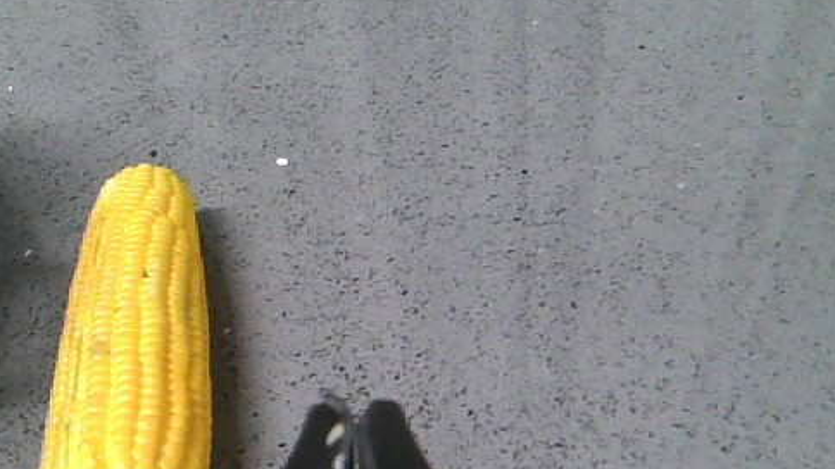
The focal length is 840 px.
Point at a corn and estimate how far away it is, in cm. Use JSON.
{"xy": [125, 468], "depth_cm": 24.0}
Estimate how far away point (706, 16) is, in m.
0.449
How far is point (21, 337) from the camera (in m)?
0.341
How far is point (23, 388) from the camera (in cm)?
32.2
